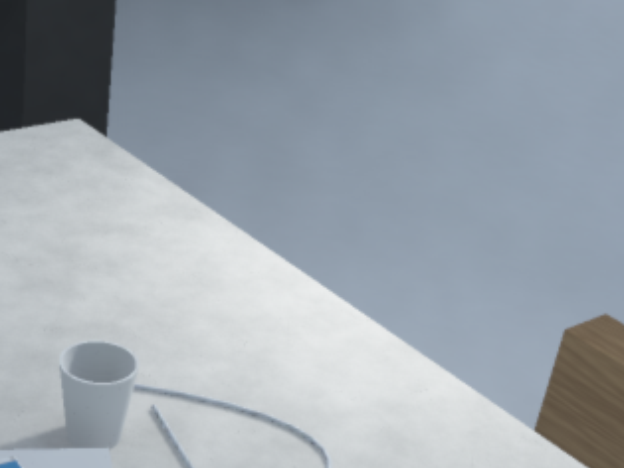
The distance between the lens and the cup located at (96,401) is 1117 millimetres.
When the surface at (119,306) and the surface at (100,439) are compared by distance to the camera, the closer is the surface at (100,439).
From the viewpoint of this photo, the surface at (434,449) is 1243 millimetres away.
